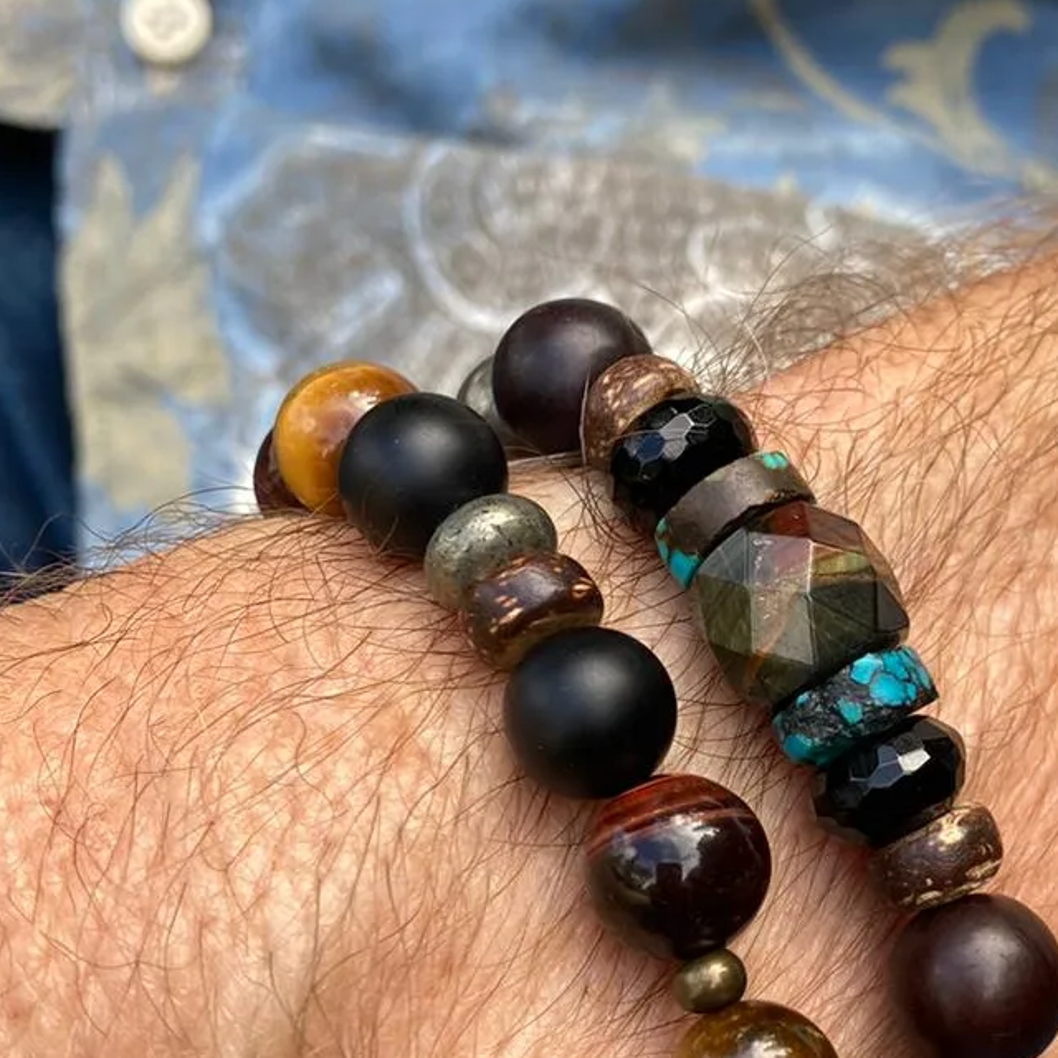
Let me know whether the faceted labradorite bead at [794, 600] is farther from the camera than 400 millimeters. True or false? False.
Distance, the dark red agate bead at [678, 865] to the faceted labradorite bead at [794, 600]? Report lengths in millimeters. 16 millimeters.
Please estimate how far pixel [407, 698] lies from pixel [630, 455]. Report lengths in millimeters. 19 millimeters.
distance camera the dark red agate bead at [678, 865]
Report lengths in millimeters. 158 millimeters.
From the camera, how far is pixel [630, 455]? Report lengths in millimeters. 170 millimeters.
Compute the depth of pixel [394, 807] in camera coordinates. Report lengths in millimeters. 162 millimeters.
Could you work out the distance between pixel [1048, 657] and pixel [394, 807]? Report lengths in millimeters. 40 millimeters.
